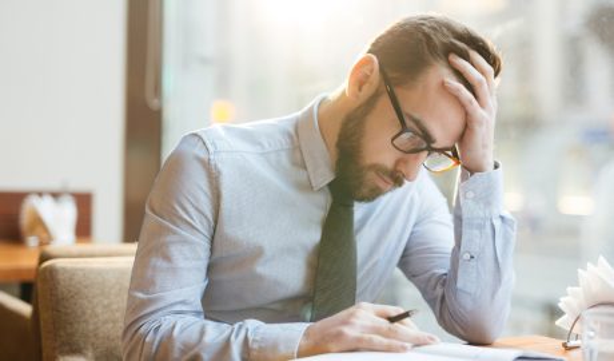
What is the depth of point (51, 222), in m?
2.865
